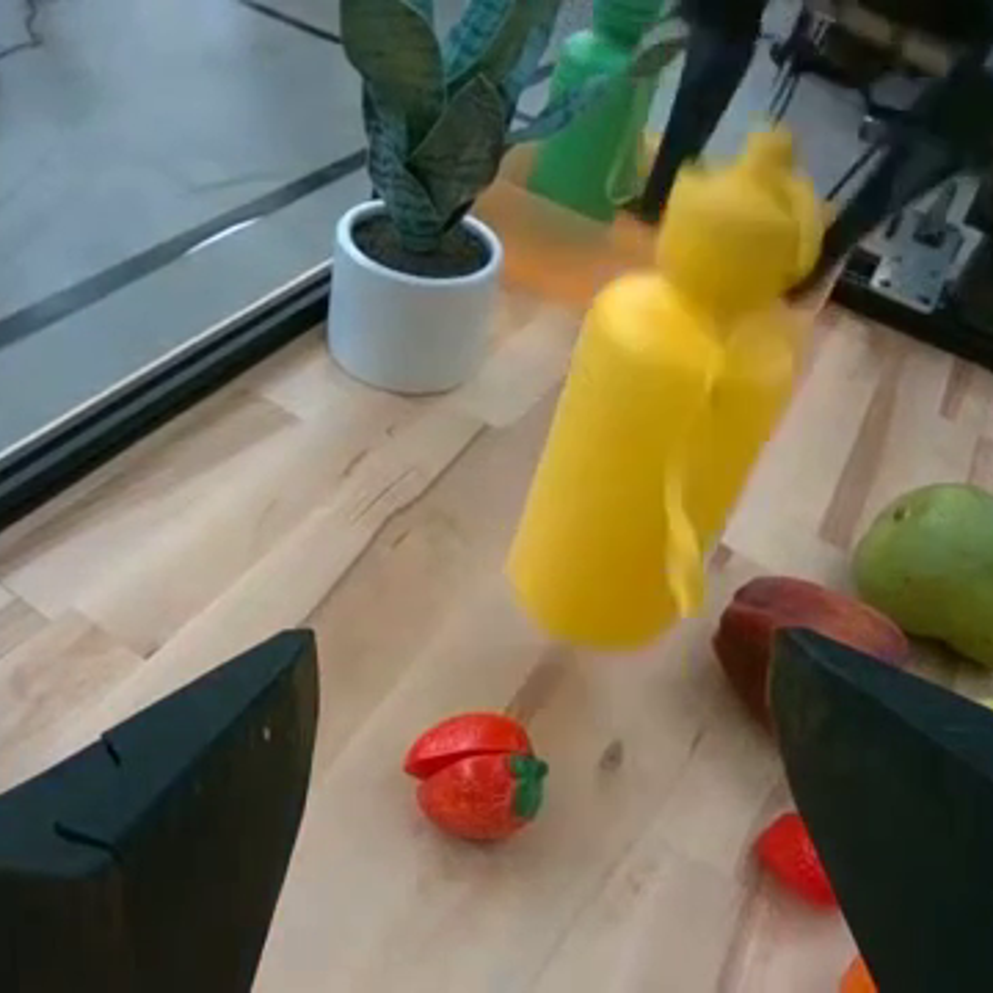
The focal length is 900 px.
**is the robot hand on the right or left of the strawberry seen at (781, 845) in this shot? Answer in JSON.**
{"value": "left"}

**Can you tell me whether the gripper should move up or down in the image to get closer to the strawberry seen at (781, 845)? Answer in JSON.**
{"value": "down"}

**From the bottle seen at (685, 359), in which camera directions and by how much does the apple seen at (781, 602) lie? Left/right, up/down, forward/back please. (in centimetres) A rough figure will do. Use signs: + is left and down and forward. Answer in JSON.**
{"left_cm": -7, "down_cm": 9, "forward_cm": 11}

